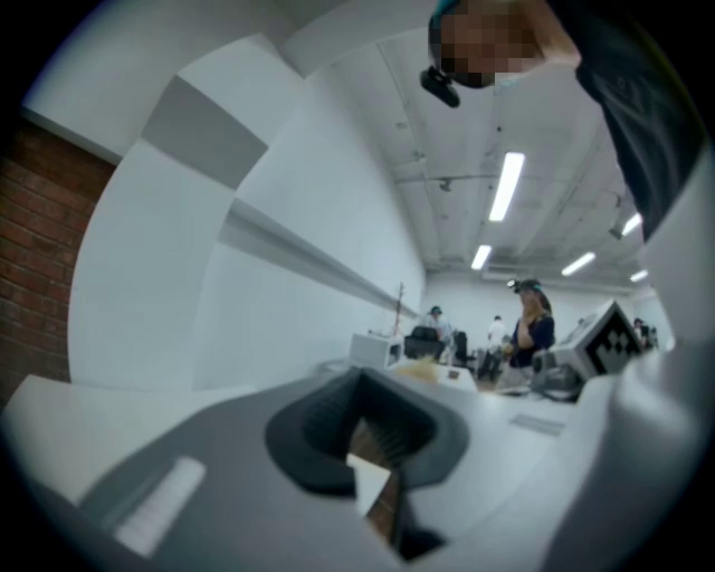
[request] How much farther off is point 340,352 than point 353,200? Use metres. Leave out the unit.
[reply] 0.20
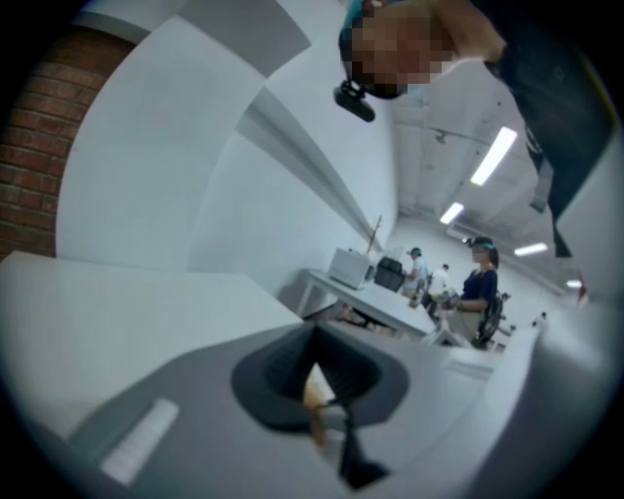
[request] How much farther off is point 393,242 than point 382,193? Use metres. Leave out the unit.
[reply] 2.99
